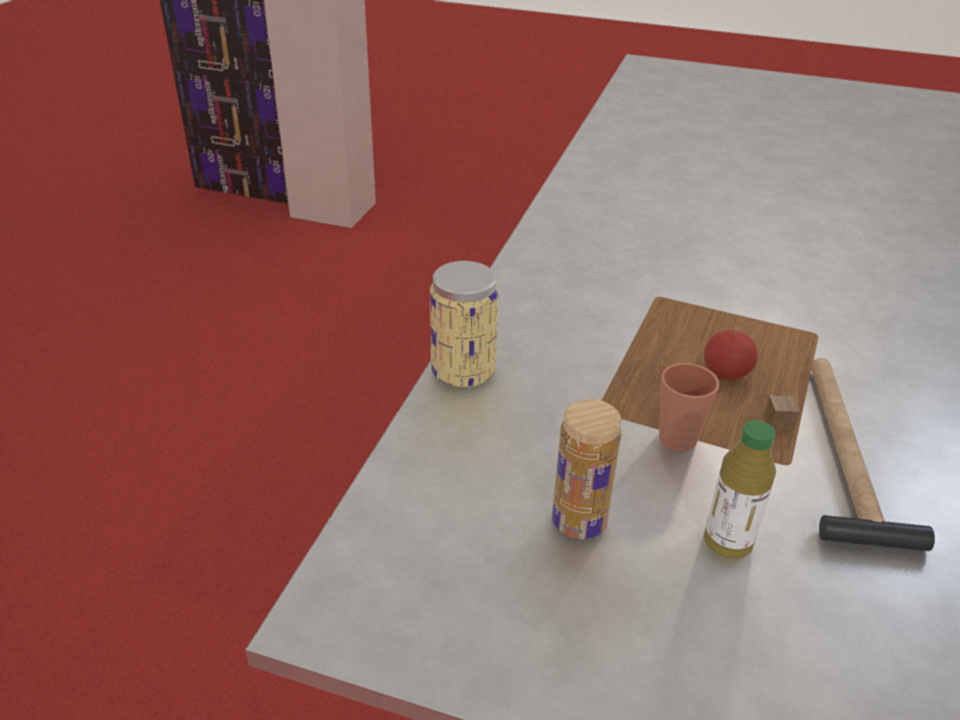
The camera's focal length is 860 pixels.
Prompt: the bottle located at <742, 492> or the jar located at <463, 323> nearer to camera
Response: bottle

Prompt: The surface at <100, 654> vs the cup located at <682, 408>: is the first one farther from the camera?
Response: yes

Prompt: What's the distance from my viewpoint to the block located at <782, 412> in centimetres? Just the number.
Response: 105.3

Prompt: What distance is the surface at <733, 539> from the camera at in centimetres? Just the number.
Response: 88.4

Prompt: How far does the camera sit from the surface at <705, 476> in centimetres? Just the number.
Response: 99.9

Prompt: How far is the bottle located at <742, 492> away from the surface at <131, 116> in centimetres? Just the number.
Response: 367.0

